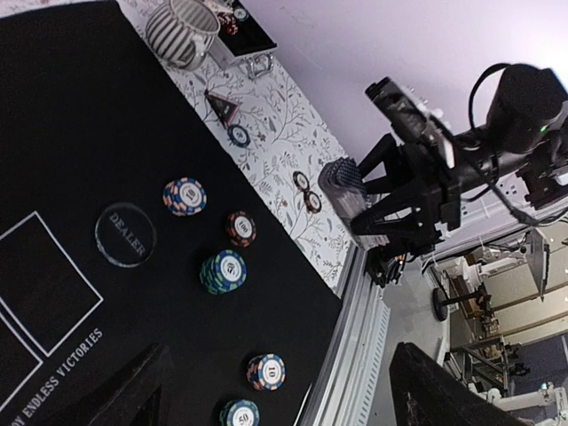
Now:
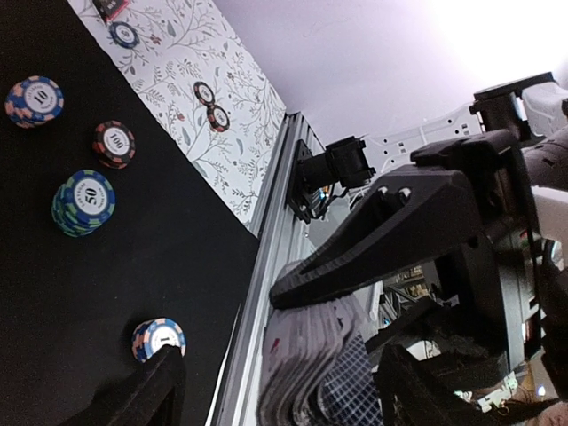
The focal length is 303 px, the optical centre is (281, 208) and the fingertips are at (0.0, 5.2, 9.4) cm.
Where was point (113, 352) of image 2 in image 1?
[233, 374]
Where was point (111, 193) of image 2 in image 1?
[243, 266]
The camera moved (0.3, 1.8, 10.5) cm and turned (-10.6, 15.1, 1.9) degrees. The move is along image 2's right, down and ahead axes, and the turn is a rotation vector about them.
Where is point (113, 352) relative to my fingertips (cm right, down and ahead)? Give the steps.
Match in image 1: (233, 374)
Lens distortion: too large to triangulate
Depth: about 18.0 cm
Right of the camera: about -12.2 cm
Down from the camera: about 10.5 cm
Offset = (right, down, depth) - fingertips = (-12.2, 10.5, 18.0) - (0.0, 5.2, 9.4) = (-12.2, 5.3, 8.6) cm
If I closed now, would that point be between the fingertips? no
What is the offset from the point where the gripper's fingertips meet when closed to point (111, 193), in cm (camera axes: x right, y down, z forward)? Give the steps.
Match in image 1: (243, 266)
Lens distortion: too large to triangulate
Depth: about 19.5 cm
Right of the camera: about -12.2 cm
Down from the camera: about -1.1 cm
Offset = (right, down, depth) - fingertips = (-12.2, -1.1, 19.5) - (0.0, 5.2, 9.4) = (-12.2, -6.3, 10.1) cm
If I closed now, would that point be between the fingertips? no
